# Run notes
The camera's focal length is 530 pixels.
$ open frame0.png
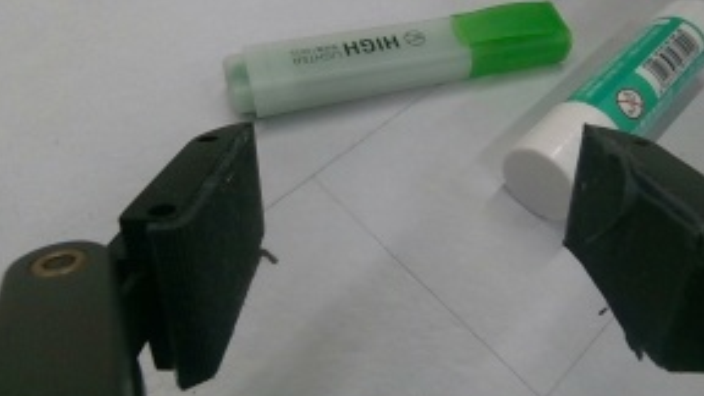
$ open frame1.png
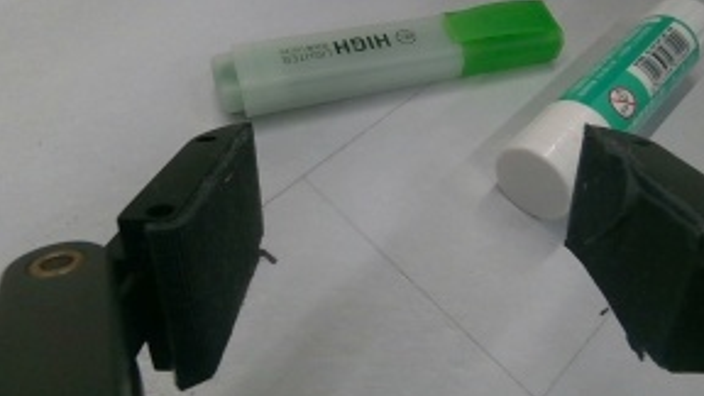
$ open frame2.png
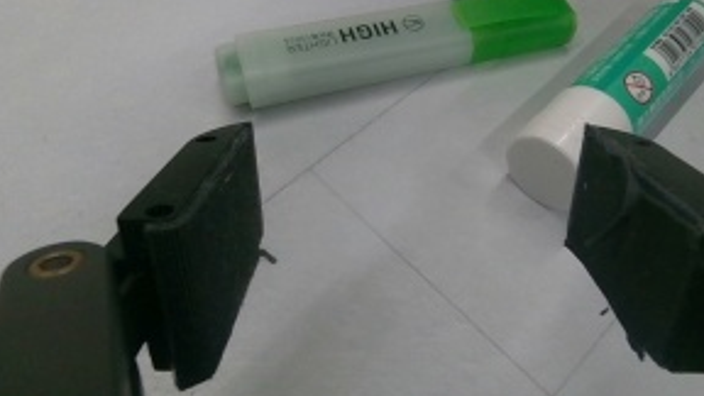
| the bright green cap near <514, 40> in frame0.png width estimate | 2cm. |
